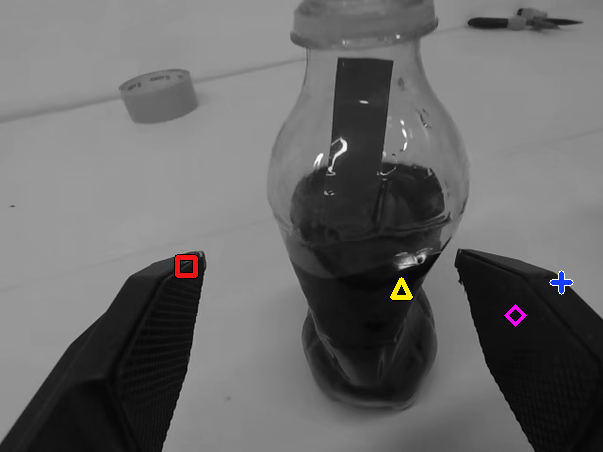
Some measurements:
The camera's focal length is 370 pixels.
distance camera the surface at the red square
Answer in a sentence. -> The surface at the red square lies at roughly 8.7 cm from the camera.
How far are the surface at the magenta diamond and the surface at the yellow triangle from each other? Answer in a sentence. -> A string stretched from the surface at the magenta diamond to the surface at the yellow triangle would measure 2.5 cm.
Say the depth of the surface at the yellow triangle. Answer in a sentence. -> The camera depth at the surface at the yellow triangle is 9.1 cm.
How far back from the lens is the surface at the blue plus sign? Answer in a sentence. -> The camera is separated from the surface at the blue plus sign by 7.3 cm.
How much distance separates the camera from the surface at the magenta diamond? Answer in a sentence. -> Measured from the camera, the surface at the magenta diamond is 7.6 cm away.
